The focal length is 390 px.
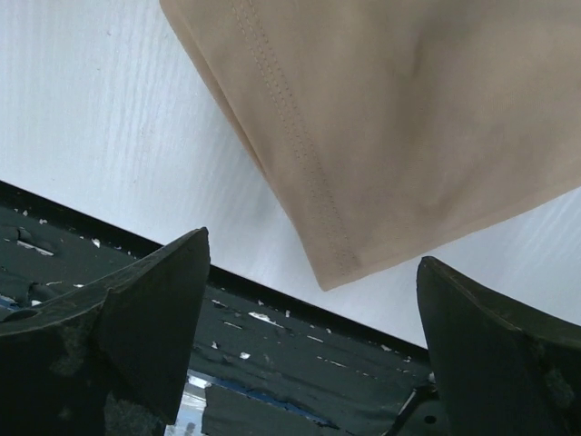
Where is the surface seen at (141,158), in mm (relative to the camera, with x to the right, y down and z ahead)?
(-66, -26, 178)

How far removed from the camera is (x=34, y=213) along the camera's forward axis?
0.654ft

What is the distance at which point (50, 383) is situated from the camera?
0.216 ft

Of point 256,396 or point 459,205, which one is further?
point 256,396

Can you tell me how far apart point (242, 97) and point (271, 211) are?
0.050 metres

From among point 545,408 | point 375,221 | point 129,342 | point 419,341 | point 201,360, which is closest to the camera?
point 545,408

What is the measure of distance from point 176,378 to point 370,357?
0.113m

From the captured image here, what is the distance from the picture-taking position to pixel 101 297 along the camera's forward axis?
9.6cm

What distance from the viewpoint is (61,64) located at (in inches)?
6.55

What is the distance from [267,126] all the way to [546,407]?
132mm

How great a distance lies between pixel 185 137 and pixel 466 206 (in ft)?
0.401

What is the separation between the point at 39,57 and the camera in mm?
167

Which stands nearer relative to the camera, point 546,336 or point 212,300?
point 546,336

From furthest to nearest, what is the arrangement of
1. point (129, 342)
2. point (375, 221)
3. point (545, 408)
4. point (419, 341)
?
point (419, 341)
point (375, 221)
point (129, 342)
point (545, 408)

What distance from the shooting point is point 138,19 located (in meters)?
0.154

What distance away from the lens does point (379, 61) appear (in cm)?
14.4

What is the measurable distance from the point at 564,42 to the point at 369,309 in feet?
0.442

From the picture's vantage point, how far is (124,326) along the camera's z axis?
0.090m

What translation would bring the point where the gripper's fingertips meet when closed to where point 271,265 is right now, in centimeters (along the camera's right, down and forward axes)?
(-1.6, 0.5, 4.0)

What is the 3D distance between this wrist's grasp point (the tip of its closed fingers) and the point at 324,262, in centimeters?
3.1

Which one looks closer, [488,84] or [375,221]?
[488,84]

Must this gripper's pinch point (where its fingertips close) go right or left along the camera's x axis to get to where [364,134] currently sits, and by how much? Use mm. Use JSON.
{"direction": "right", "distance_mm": 23}

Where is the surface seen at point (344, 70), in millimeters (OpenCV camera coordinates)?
(21, -56, 147)

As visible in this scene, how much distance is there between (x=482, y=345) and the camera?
0.289 feet

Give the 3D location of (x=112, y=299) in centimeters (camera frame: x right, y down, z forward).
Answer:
(-4.0, 1.8, 9.0)

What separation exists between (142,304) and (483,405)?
0.085 m

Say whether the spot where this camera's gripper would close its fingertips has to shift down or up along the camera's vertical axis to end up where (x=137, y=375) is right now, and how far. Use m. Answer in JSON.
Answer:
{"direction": "down", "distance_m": 0.020}
